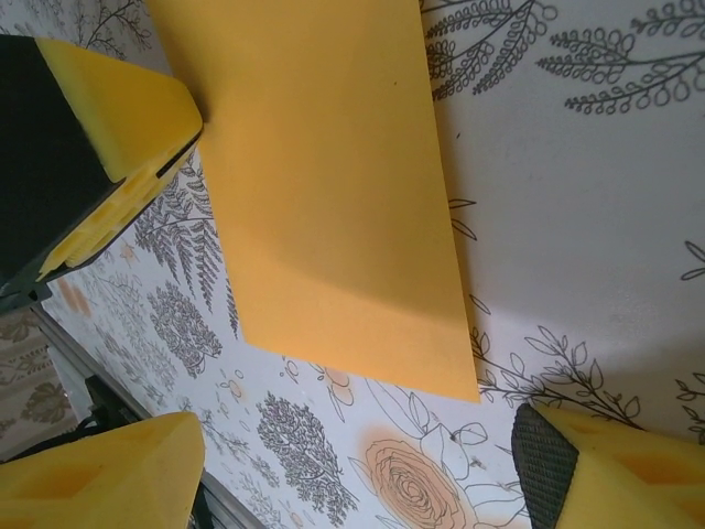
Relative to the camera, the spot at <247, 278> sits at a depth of 14.9 cm.
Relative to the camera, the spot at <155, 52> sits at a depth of 14.2 cm.
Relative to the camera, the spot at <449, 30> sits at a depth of 7.6 cm.
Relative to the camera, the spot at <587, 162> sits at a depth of 6.9 cm.
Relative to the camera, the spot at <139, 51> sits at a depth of 14.9 cm.
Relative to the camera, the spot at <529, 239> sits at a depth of 8.1 cm.
